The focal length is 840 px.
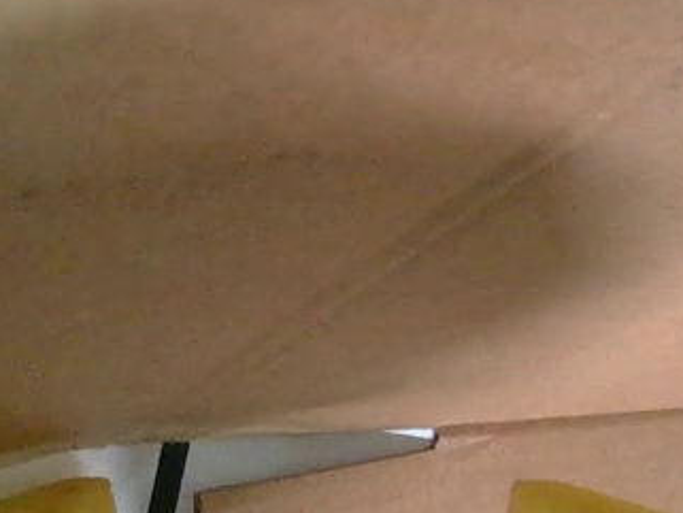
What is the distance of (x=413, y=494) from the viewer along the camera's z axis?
0.129 metres

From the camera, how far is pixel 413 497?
129 mm

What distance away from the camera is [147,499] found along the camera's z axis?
4.00 inches

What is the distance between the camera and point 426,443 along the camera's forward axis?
13.1 cm

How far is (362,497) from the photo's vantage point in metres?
0.123
